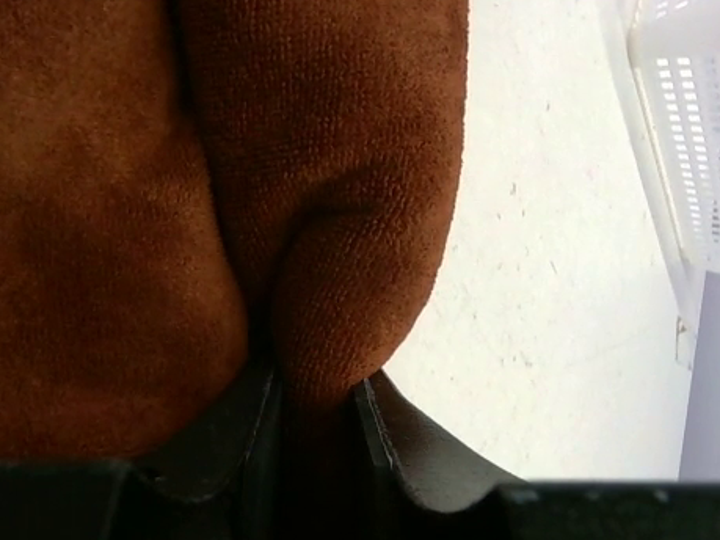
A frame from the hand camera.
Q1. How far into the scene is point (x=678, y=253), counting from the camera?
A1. 59.8 cm

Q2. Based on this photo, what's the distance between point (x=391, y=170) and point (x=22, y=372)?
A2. 7.4 cm

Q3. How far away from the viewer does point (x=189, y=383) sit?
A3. 11.6 cm

